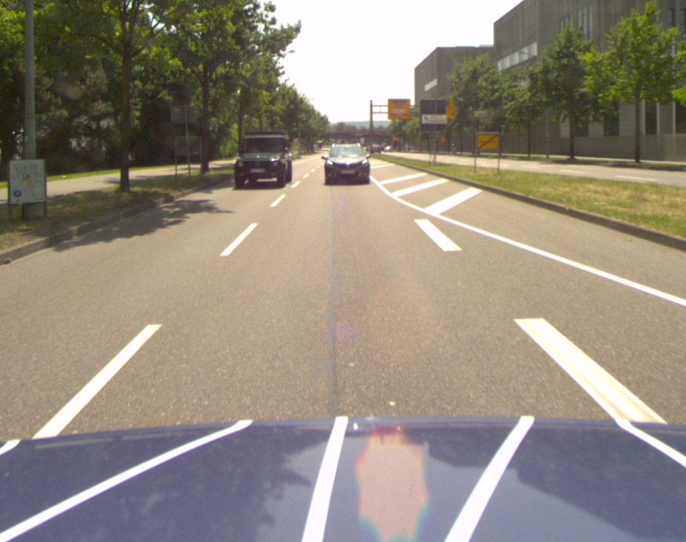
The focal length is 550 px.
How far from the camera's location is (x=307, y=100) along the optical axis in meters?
73.4

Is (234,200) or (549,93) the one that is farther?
(549,93)

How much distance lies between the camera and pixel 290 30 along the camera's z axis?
2319 cm

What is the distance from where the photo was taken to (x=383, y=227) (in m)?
10.7

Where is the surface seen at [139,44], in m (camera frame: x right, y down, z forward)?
(-5.70, -6.24, 14.26)

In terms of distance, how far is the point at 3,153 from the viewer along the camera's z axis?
104ft

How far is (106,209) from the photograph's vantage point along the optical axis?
1309 centimetres

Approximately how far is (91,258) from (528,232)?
728 centimetres

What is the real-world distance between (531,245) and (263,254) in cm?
412

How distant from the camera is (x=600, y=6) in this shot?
50.6m

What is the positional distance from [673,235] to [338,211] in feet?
23.1

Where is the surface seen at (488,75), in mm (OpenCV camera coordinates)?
(19599, -25979, 69645)

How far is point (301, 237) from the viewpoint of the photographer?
9.87 meters

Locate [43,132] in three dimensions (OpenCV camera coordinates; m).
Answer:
(-18.22, -8.35, 32.21)

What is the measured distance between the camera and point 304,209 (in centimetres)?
1379

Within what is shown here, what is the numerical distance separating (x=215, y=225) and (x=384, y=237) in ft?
12.0

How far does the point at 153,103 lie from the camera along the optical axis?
38.3m

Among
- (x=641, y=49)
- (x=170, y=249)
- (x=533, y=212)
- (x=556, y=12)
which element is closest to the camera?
(x=170, y=249)

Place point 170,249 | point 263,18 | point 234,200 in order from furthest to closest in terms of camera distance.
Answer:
point 263,18, point 234,200, point 170,249

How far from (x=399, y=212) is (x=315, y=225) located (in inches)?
105

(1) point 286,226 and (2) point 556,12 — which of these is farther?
(2) point 556,12

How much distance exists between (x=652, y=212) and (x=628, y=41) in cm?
2842

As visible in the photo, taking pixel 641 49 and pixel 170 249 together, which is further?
pixel 641 49
